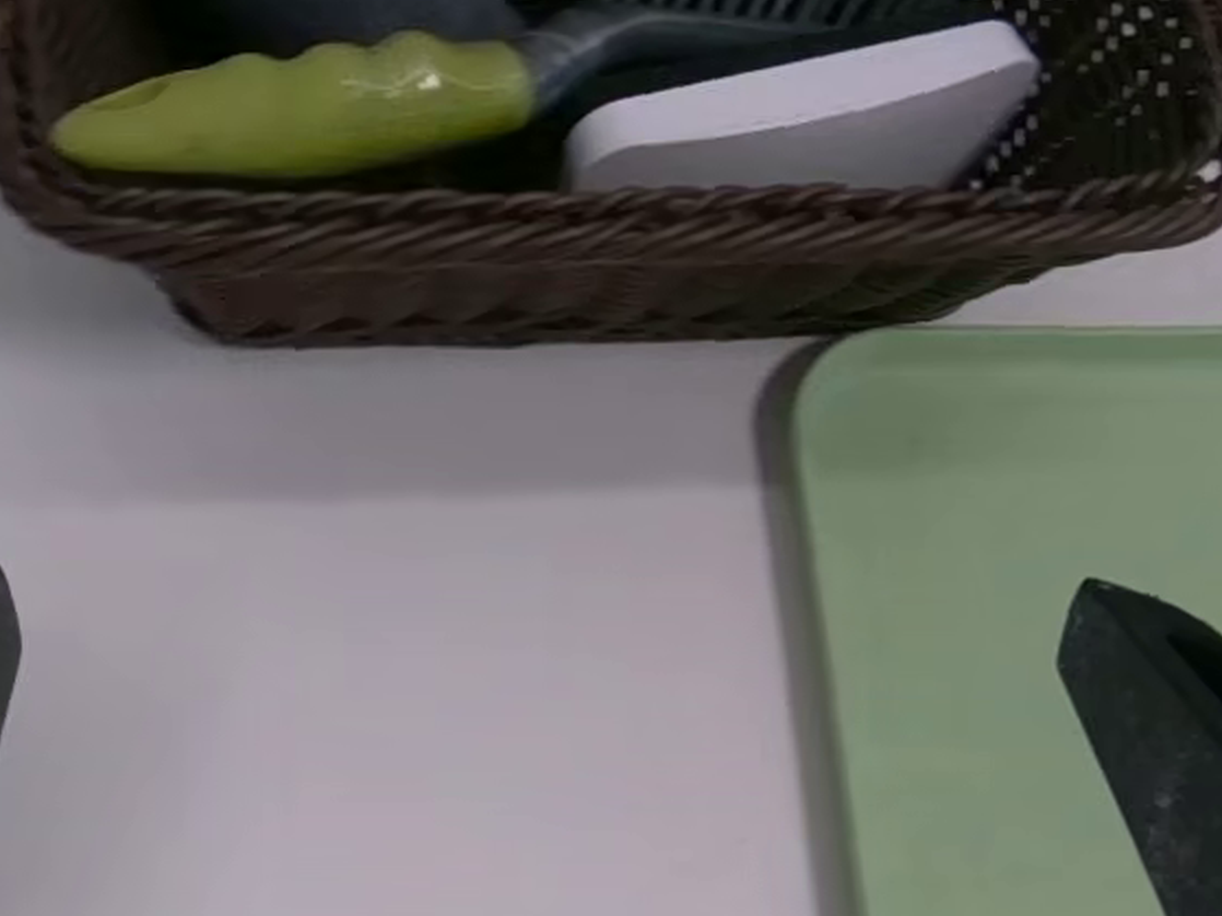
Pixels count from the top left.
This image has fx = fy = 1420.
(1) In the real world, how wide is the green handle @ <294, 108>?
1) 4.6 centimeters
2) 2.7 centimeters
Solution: 2) 2.7 centimeters
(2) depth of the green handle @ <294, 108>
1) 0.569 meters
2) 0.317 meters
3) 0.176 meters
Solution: 2) 0.317 meters
